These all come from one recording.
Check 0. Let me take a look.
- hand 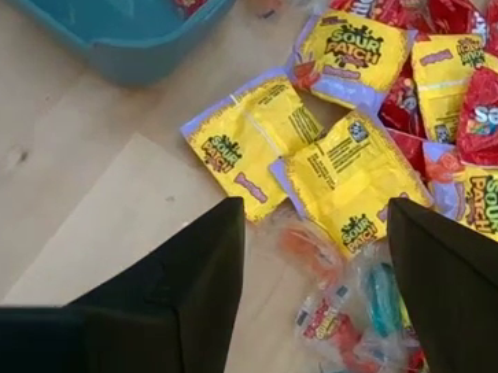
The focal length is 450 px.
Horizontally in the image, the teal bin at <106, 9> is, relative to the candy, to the left.
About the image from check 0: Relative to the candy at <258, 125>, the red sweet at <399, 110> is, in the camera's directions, 3.7 inches to the right, 0.4 inches up and 0.9 inches forward.
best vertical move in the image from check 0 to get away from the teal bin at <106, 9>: down
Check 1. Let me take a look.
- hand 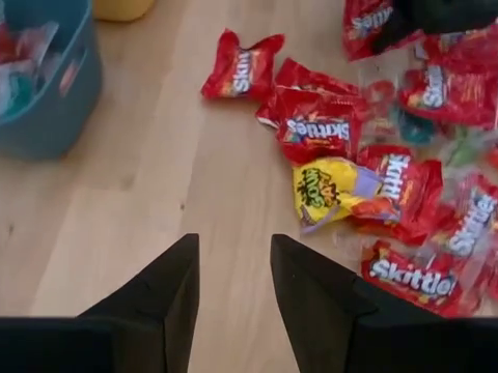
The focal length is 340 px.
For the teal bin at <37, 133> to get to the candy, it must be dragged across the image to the right.
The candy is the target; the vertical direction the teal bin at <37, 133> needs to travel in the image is up.
